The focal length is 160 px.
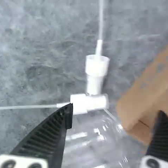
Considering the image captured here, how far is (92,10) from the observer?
0.506ft

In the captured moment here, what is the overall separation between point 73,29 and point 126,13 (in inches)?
2.12

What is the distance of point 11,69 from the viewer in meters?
0.177

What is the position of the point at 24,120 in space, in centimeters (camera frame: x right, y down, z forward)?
(-7.2, 4.5, 19.8)

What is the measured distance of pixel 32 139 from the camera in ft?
0.299

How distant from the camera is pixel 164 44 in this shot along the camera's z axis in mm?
161

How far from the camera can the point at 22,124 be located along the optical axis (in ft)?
0.654

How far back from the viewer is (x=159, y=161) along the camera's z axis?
73 millimetres

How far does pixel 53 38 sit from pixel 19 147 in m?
0.113

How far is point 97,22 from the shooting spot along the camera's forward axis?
15.8 centimetres

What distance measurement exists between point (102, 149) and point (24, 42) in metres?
0.163

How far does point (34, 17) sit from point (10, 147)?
16.5cm

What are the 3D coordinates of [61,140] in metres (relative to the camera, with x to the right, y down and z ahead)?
(-0.014, 0.035, 0.099)

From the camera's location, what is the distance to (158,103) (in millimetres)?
192

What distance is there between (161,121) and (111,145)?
113mm

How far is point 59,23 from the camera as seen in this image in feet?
0.522

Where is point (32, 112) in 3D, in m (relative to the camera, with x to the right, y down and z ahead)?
(-0.062, 0.034, 0.194)

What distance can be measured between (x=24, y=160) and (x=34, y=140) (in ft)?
0.055
